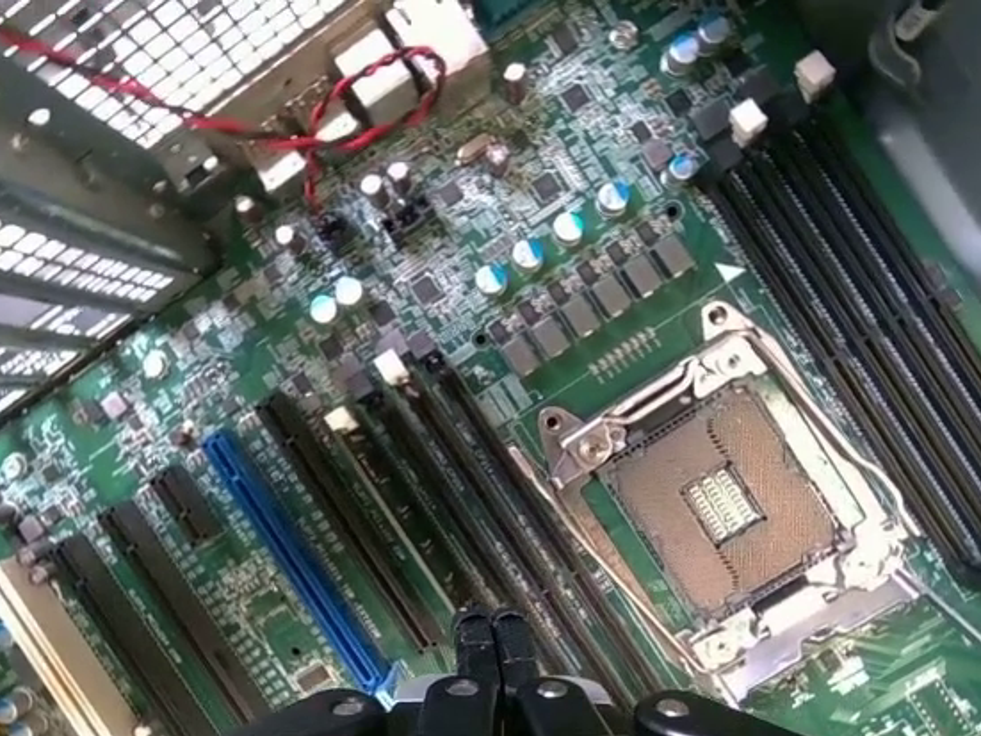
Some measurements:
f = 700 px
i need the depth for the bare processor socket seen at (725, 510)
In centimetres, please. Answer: 21 centimetres.
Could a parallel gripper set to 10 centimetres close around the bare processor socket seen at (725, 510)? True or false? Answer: True.
